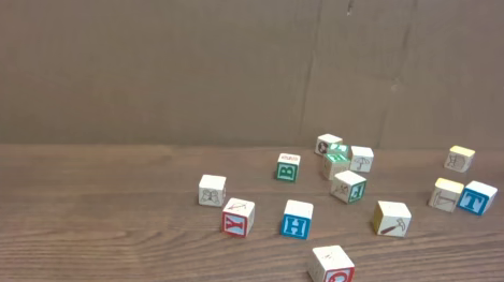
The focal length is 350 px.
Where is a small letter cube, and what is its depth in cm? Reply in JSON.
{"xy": [392, 212], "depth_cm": 39.1}
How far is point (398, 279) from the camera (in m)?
0.343
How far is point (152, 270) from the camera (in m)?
0.344
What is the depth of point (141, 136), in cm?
63.8
